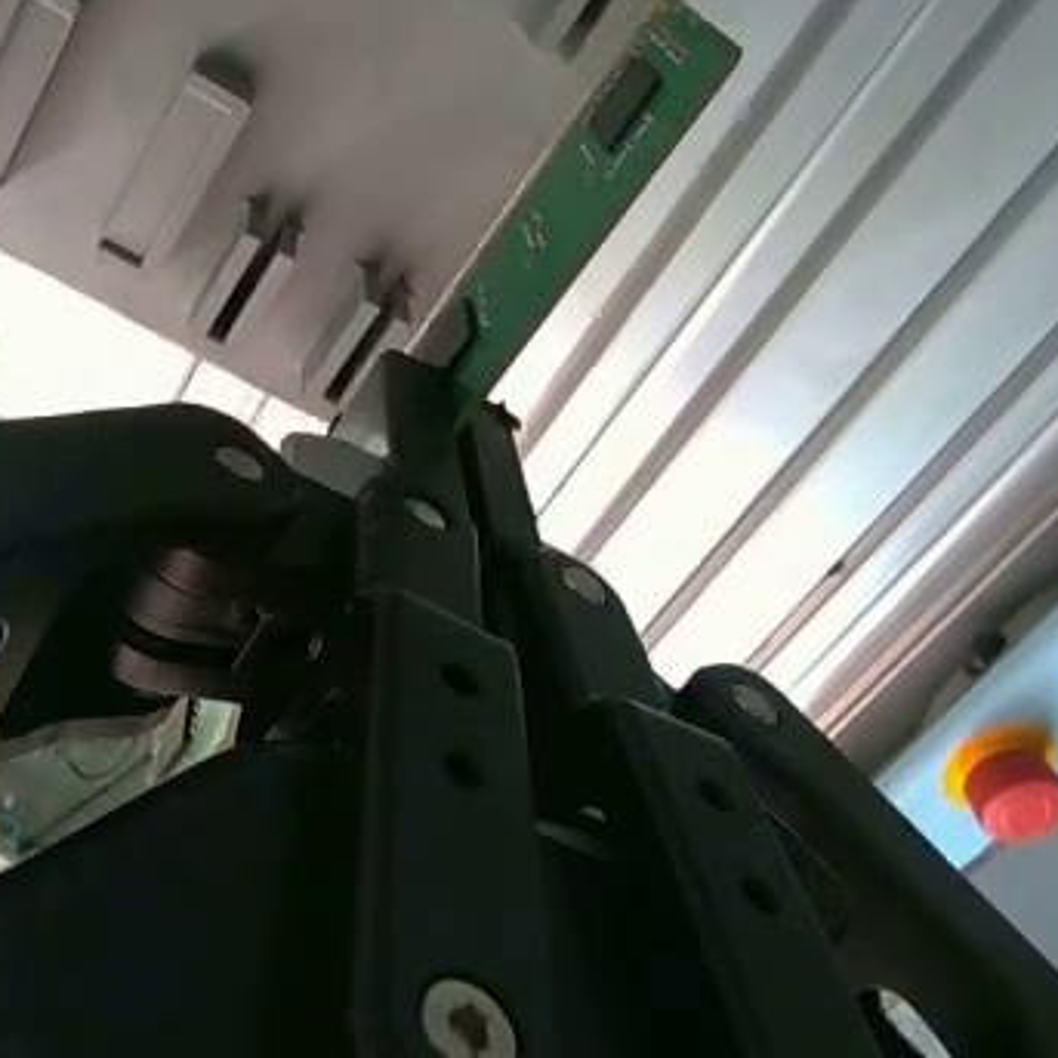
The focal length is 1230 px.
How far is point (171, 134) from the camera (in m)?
0.313
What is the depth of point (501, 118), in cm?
31.9
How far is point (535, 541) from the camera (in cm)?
14.0
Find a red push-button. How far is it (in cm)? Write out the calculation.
Location: (1004, 778)
Edge pixels: (990, 729), (1022, 842)
Apparent size = √((1022 - 990)² + (842 - 729)²) = 117 px
True size ≈ 3.6 cm
Depth = focal length × true size / apparent size = 1230 × 3.6 / 117 = 37.8 cm
